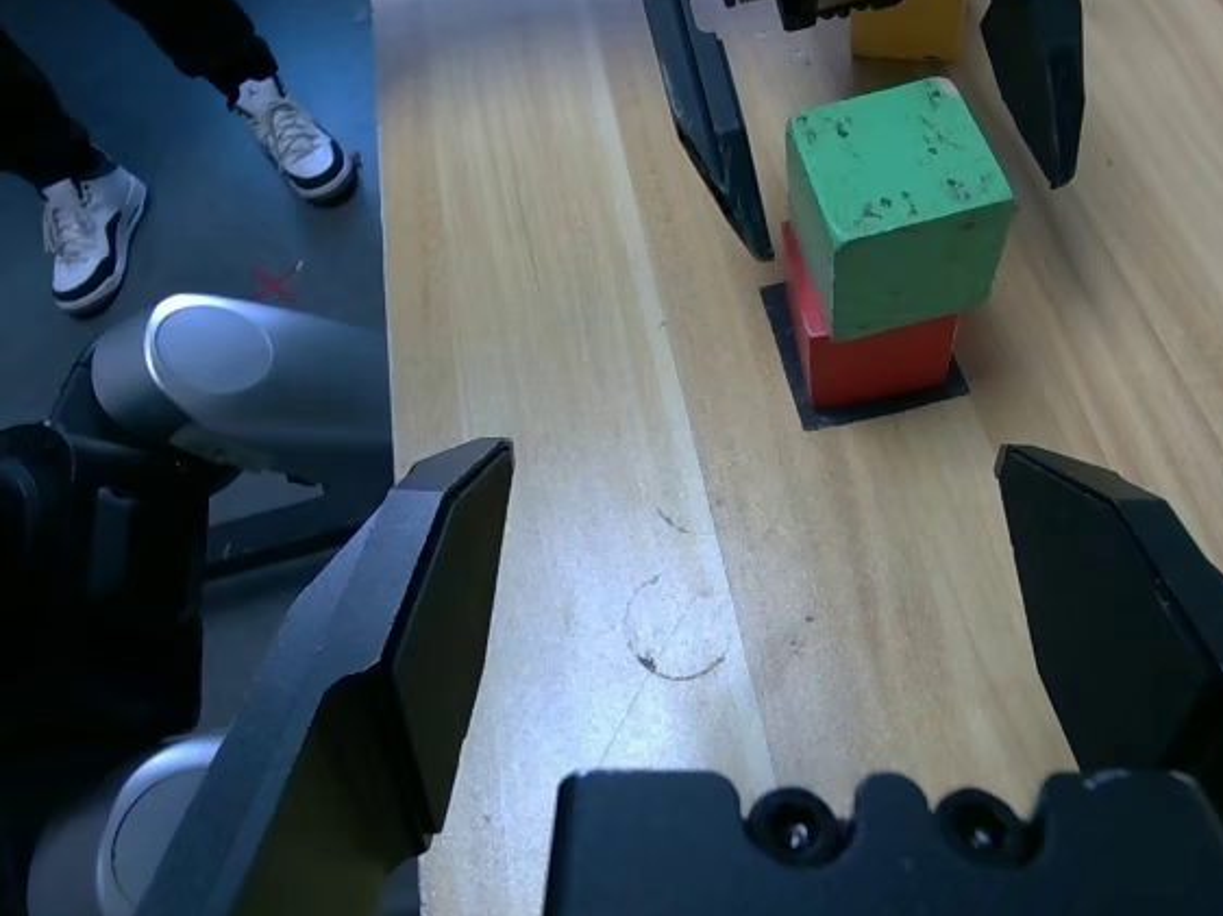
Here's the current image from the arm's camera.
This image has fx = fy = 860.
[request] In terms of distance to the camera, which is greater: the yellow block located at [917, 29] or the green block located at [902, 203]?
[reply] The yellow block.
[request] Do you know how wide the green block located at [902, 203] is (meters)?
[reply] 0.049 m.
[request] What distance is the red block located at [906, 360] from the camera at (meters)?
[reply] 0.232 m.
